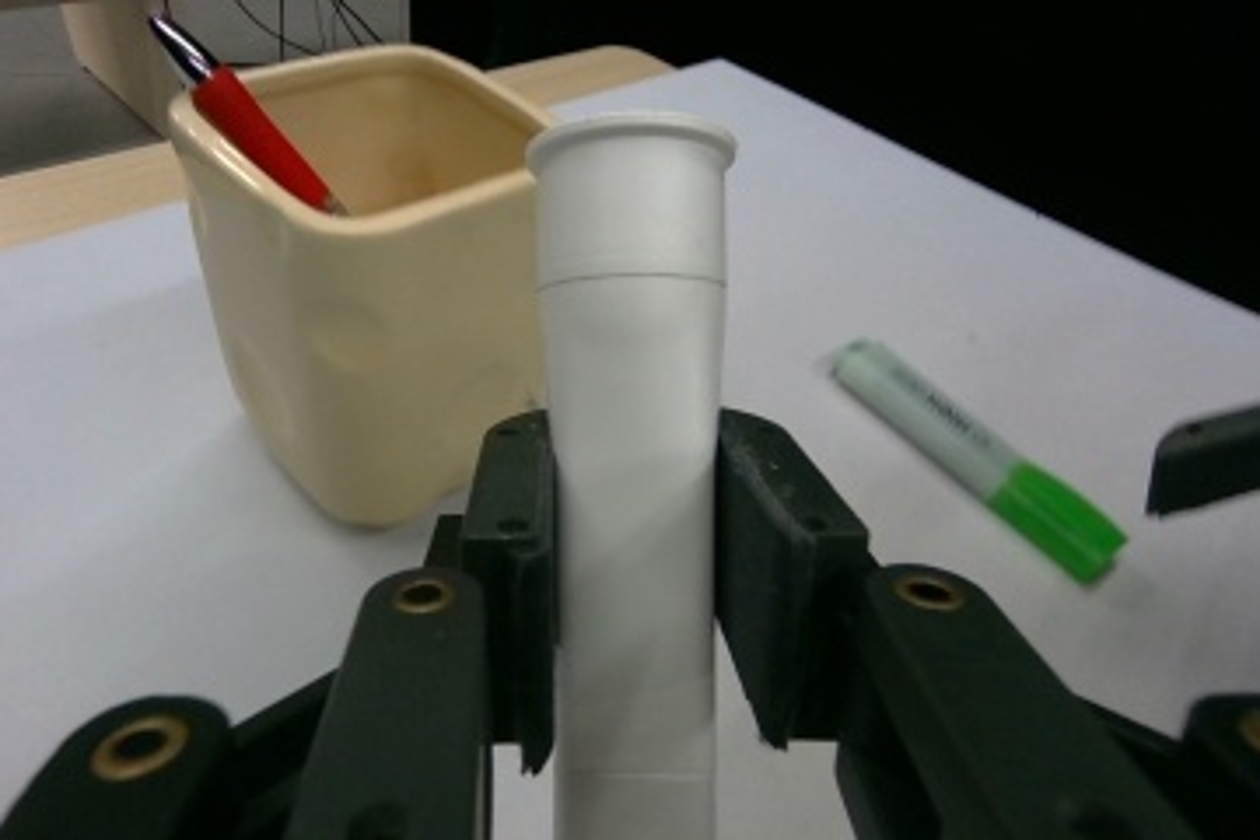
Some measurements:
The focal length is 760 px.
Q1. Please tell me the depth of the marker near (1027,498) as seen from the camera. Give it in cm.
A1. ~27 cm

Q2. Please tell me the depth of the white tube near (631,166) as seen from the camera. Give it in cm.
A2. ~9 cm

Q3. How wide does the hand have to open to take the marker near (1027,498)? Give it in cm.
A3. ~2 cm

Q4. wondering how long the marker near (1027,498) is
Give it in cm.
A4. ~12 cm

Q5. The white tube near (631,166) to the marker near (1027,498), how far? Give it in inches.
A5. ~10 in

